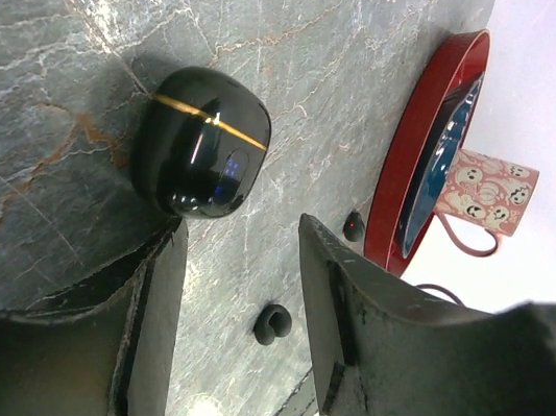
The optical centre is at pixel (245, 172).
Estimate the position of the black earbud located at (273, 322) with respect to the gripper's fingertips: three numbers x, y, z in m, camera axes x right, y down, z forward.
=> [0.019, 0.075, 0.104]
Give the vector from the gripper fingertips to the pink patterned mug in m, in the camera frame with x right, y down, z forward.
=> [0.285, 0.005, 0.329]
